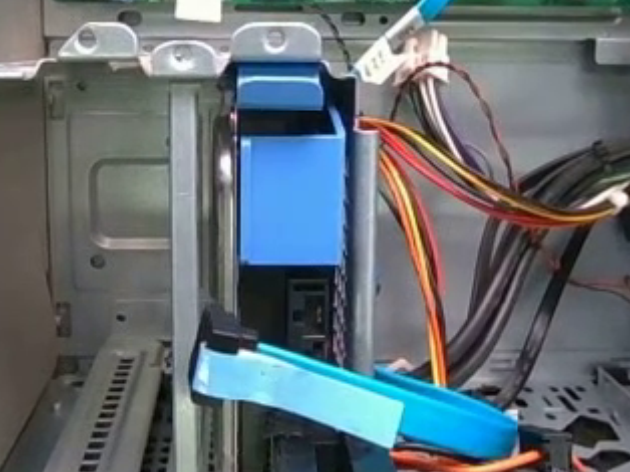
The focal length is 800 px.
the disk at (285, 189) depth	0.16 metres.
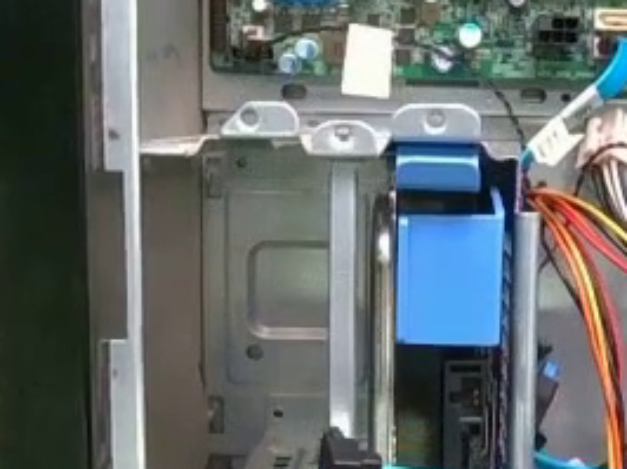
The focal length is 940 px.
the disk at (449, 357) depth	0.20 metres.
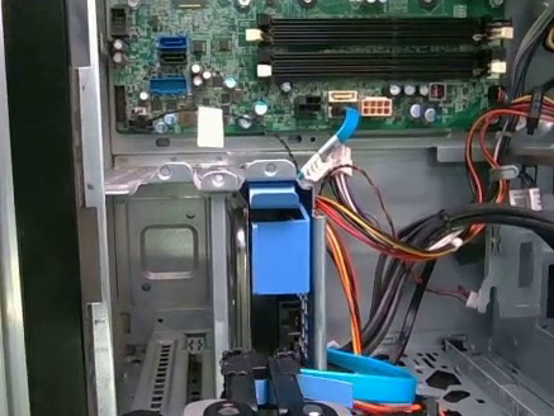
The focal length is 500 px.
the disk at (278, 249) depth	0.18 metres.
